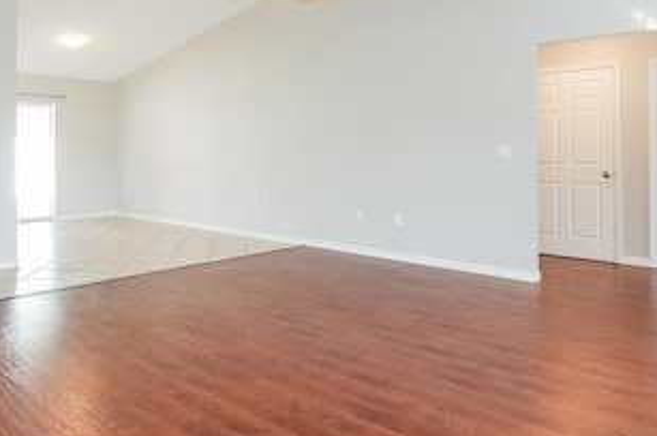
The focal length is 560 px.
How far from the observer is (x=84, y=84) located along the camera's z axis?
8.94 metres

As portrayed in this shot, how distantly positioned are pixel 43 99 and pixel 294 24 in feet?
14.9

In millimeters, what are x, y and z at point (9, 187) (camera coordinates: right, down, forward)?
(-3171, -298, 5086)

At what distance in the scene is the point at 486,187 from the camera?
567 cm

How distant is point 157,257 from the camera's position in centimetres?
604

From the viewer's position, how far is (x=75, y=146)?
891 centimetres

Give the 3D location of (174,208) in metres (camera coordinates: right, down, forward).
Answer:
(-2.48, -0.16, 8.63)

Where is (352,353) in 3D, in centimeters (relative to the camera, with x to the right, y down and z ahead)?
(9, 77, 346)

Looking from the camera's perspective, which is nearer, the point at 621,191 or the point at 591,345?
the point at 591,345

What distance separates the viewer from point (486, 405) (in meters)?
2.87

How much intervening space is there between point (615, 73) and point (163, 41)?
5673mm

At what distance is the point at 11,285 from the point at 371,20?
14.9 feet

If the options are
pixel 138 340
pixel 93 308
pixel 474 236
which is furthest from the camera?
pixel 474 236

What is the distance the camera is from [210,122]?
7991 millimetres

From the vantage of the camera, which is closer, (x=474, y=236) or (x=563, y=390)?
(x=563, y=390)

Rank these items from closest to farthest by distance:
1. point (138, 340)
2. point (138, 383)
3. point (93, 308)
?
1. point (138, 383)
2. point (138, 340)
3. point (93, 308)

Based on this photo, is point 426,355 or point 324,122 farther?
point 324,122

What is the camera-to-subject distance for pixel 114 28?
23.3ft

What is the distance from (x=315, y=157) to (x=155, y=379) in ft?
14.3

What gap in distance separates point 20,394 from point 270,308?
79.4 inches

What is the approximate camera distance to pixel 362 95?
6374mm

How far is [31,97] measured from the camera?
8253 millimetres

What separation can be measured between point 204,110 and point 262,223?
1973 millimetres
